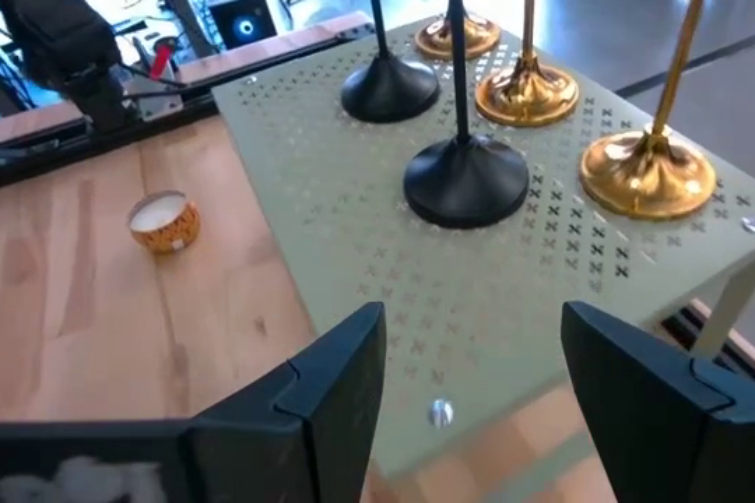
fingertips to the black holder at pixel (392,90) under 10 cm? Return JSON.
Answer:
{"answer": false}
